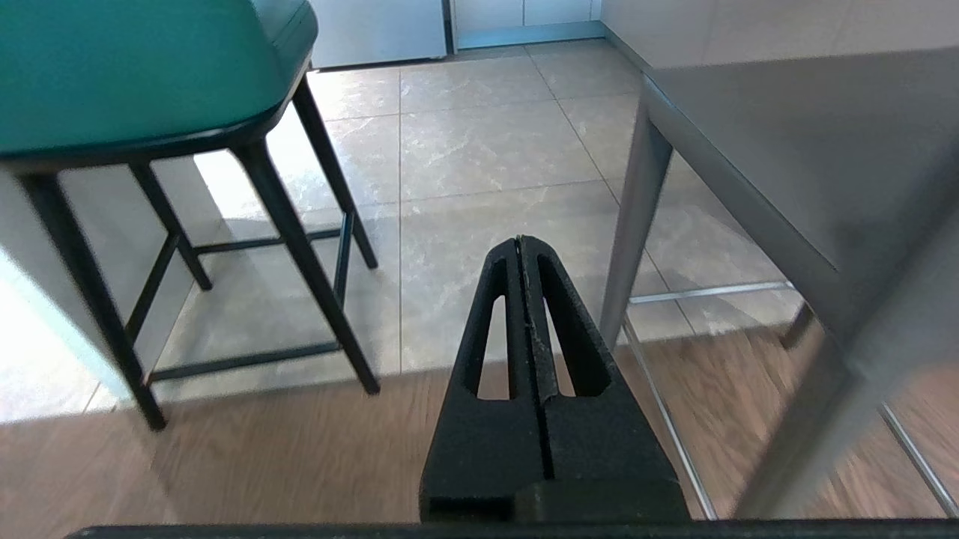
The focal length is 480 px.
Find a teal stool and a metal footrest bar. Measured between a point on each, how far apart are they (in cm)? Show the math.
Teal stool: at (144, 81), depth ≈ 47.5 cm
Metal footrest bar: at (650, 300), depth ≈ 97.4 cm
Difference across the image ≈ 72.3 cm
Depth difference = 97.4 - 47.5 = 49.9 cm
Distance = √(difference across the image² + depth difference²) = √(72.3² + 49.9²) = 87.8 cm
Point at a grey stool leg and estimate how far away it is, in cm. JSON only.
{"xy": [41, 184], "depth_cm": 58.6}
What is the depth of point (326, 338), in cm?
100.0
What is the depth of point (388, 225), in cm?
128.0
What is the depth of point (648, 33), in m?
1.759
